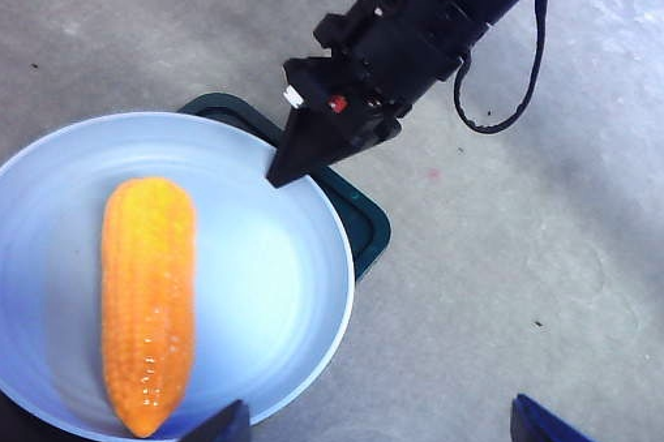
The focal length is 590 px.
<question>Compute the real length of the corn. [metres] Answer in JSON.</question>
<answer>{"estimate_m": 0.138}</answer>
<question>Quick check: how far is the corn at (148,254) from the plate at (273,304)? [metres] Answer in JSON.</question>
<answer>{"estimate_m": 0.080}</answer>
